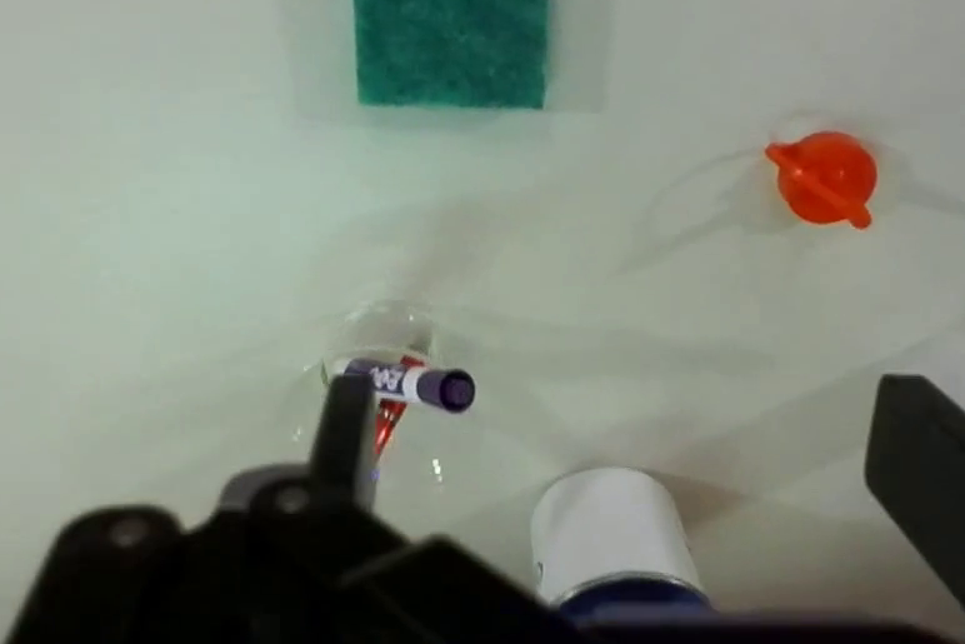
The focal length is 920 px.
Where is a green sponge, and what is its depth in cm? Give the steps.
Position in the image: (454, 14)
Edges: (355, 30), (547, 34)
Size in pixels = sqrt((547 - 355)**2 + (34 - 30)**2) = 192 px
True size ~ 8.5 cm
Distance from the camera = focal length * true size / size in pixels = 920 * 8.5 / 192 = 40.7 cm
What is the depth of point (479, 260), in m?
0.466
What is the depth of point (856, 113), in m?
0.427
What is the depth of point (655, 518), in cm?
48.9
